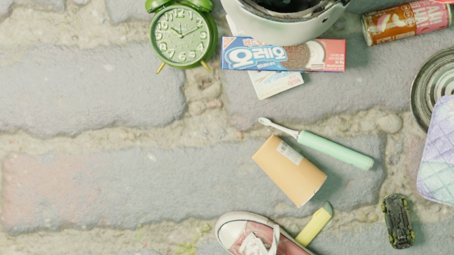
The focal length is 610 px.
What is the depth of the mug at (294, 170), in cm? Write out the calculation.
Edges: (263, 143), (315, 194)
True span ≈ 12.9 cm
Span in pixels = √((315 - 263)² + (194 - 143)²) = 73 px
Depth = focal length · true span / span in pixels = 610 · 12.9 / 73 = 107.8 cm
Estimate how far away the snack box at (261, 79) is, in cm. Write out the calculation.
Edges: (228, 14), (262, 99)
True span ≈ 15.9 cm
Span in pixels = √((262 - 228)² + (99 - 14)²) = 92 px
Depth = focal length · true span / span in pixels = 610 · 15.9 / 92 = 105.4 cm
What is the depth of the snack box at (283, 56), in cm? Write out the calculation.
Edges: (221, 53), (345, 56)
True span ≈ 20.8 cm
Span in pixels = √((345 - 221)² + (56 - 53)²) = 124 px
Depth = focal length · true span / span in pixels = 610 · 20.8 / 124 = 102.3 cm
